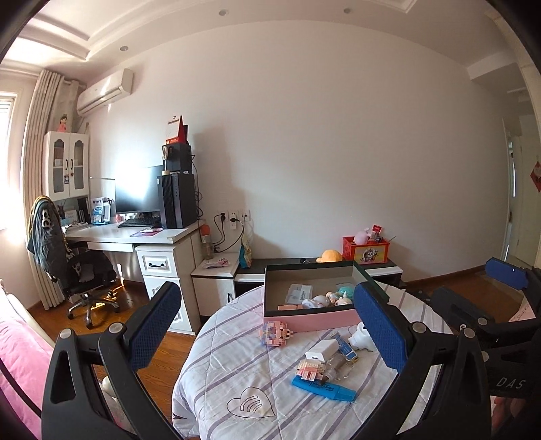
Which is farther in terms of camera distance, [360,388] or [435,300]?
[360,388]

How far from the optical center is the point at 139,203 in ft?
4.833

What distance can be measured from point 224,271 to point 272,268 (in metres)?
0.800

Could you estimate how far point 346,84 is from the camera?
53.18 inches

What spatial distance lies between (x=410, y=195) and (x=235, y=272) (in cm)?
155.9

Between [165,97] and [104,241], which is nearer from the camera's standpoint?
[104,241]

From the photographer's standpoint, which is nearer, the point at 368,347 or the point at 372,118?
the point at 368,347

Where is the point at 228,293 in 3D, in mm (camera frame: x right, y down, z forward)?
(-242, 469, 1302)

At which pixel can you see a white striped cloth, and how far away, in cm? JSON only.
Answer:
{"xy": [236, 372], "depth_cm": 28.1}

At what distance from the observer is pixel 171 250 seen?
3.624 feet

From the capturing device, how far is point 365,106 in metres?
1.375

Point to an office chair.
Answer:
[80,270]

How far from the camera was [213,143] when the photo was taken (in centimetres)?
151.3

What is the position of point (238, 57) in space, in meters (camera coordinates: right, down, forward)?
(-0.232, -1.416, 1.364)

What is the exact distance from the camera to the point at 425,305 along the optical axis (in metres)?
0.382

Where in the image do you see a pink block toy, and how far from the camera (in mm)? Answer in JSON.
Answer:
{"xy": [275, 333], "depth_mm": 355}

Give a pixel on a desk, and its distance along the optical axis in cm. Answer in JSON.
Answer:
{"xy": [135, 235], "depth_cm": 117.8}

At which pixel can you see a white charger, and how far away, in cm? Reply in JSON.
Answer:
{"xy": [321, 350], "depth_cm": 29.4}

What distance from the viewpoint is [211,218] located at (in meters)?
1.612

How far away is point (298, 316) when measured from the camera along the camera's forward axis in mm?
381

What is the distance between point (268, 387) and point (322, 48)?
2.116 m

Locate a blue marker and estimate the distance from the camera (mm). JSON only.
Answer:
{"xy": [322, 387], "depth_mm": 230}

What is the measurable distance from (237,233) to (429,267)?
1.886 meters
